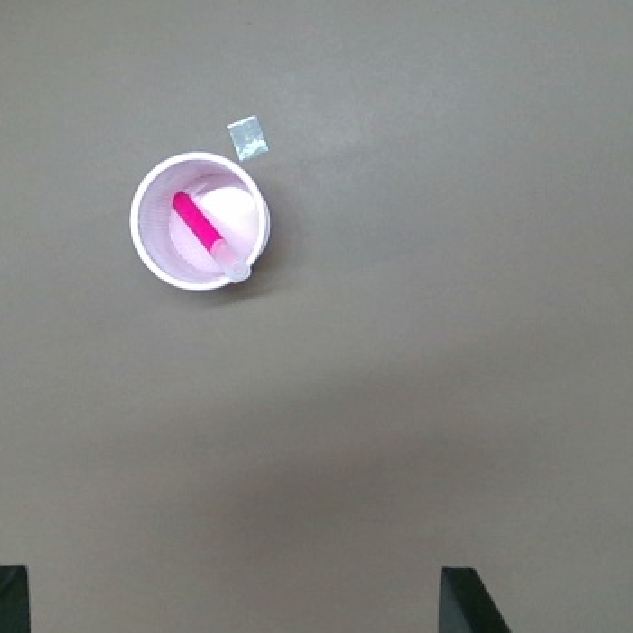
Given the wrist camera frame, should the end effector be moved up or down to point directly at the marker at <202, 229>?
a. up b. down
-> a
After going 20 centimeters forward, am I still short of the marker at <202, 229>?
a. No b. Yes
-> b
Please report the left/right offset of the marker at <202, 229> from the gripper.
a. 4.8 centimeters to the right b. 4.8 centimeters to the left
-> b
